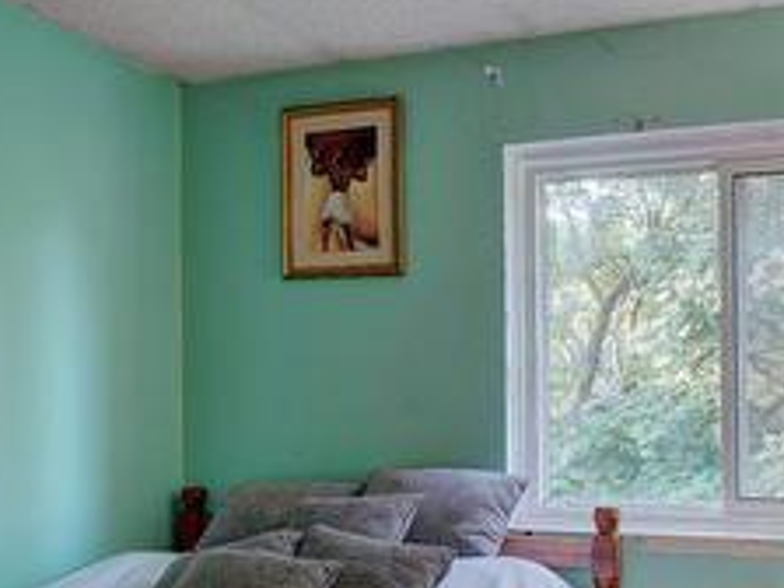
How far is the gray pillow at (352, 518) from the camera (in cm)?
245.4
